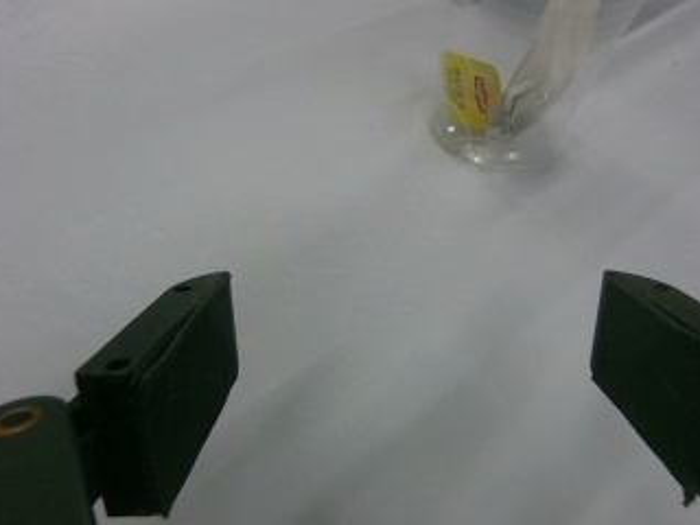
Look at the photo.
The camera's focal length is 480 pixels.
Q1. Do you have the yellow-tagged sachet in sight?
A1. Yes.

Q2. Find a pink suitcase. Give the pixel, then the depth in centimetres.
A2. I can't tell, because I don't see any pink suitcase.

